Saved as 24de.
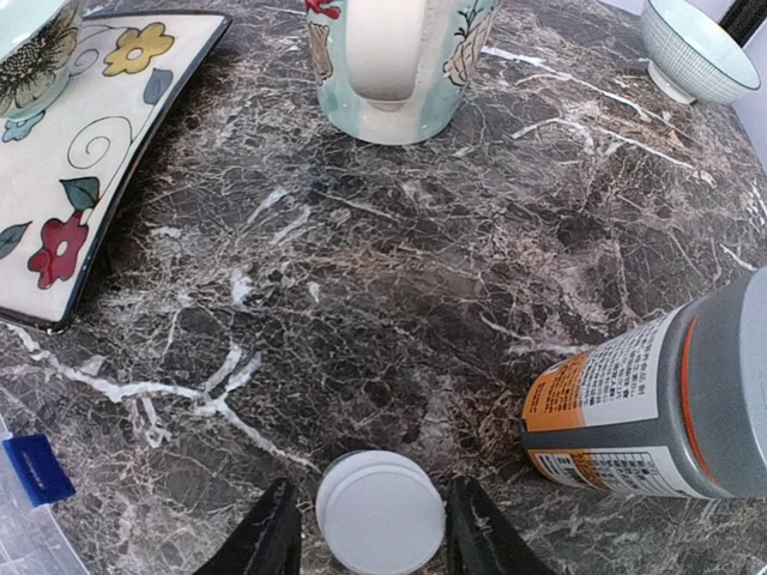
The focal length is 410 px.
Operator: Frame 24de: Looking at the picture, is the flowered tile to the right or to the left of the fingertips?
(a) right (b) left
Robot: b
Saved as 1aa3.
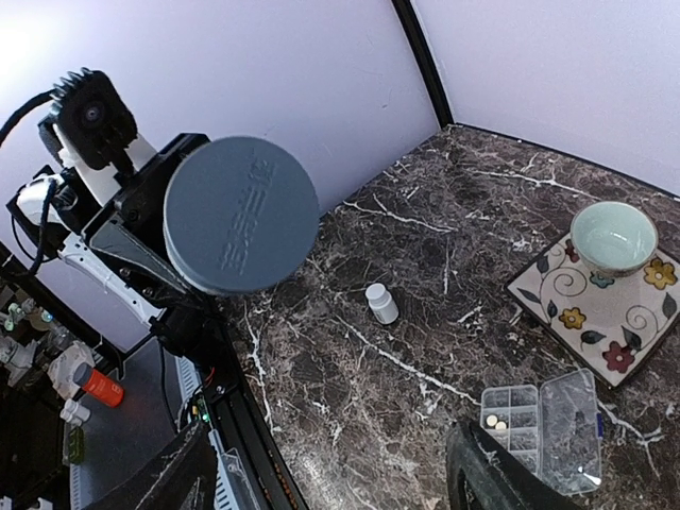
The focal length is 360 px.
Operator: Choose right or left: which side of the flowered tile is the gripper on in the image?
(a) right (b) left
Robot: b
